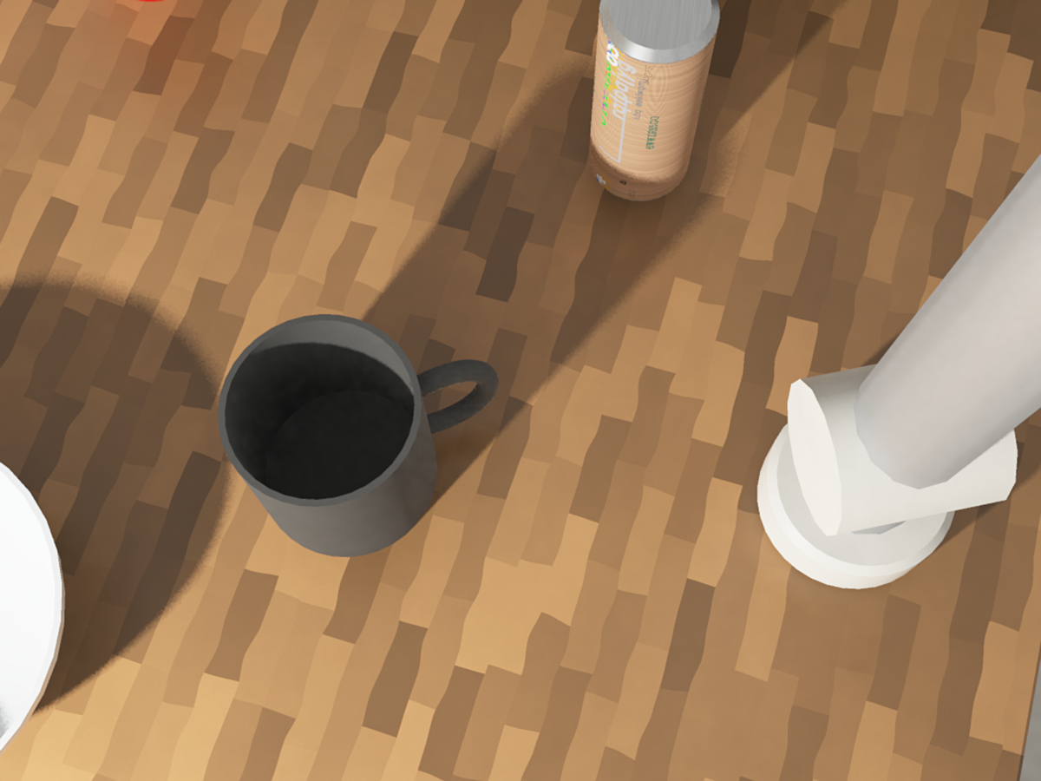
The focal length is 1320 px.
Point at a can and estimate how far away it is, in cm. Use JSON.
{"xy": [649, 92], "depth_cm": 59.6}
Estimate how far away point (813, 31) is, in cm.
73.2
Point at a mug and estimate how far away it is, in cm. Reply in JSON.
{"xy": [340, 430], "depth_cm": 65.1}
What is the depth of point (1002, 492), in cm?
53.5
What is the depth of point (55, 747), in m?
0.605
